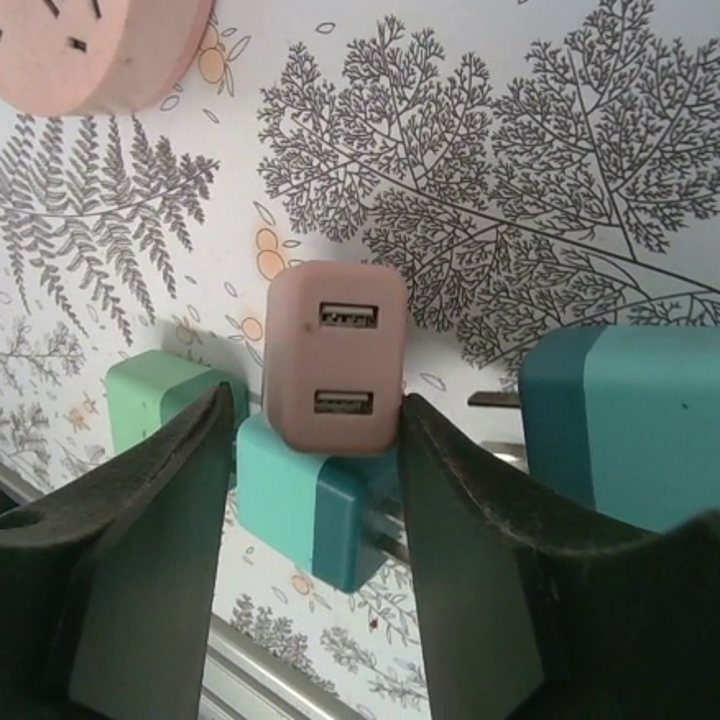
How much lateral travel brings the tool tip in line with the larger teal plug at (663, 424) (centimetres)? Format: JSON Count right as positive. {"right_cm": 6.2}
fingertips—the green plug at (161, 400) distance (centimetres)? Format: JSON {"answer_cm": 7.3}
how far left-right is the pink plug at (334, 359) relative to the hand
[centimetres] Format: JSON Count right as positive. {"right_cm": 0.5}
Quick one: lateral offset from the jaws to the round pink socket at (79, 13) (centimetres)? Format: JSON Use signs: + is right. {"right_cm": -6.2}
